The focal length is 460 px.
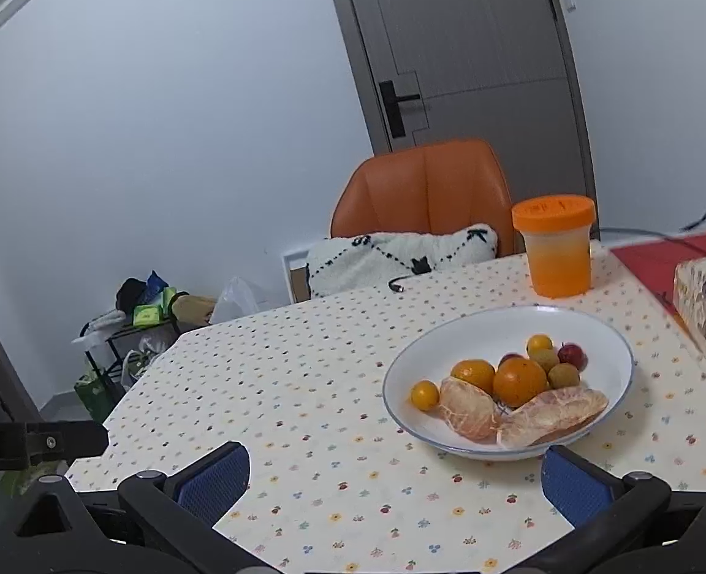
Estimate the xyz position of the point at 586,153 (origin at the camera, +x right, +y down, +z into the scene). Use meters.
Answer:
(0.971, -0.592, 1.705)

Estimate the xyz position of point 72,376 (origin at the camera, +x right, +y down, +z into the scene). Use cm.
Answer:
(-174.0, 49.6, 239.7)

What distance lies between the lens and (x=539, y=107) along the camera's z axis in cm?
166.9

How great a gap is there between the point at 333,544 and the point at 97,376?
230.1 centimetres

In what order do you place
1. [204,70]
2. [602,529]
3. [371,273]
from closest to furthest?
[602,529], [371,273], [204,70]

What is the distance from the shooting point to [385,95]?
172.8 centimetres

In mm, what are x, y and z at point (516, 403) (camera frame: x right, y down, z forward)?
(127, 90, 332)

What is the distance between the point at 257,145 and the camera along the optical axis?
1.856 m

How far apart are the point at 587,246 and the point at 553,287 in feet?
0.212

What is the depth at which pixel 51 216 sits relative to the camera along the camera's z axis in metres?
2.044

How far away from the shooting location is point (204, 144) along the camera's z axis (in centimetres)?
187.0

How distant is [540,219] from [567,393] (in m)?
0.235

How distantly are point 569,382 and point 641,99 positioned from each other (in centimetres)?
126.1

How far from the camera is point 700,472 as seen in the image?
221mm

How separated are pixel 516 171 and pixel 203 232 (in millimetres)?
1388

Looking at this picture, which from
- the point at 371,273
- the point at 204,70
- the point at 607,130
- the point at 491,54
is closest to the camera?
the point at 371,273

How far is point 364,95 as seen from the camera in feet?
5.688

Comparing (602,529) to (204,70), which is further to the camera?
(204,70)

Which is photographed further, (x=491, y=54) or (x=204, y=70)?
(x=204, y=70)

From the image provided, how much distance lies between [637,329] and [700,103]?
0.882 metres

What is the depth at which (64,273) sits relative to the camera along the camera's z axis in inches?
84.85

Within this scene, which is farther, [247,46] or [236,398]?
[247,46]

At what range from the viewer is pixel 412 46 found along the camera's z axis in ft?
5.391
